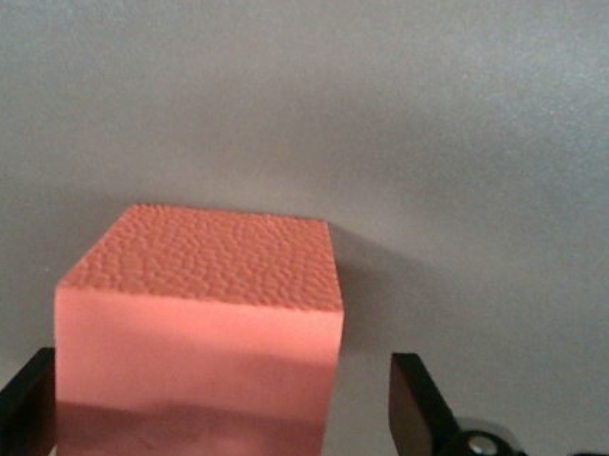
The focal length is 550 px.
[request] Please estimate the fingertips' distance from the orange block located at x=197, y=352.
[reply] approx. 5.7 centimeters
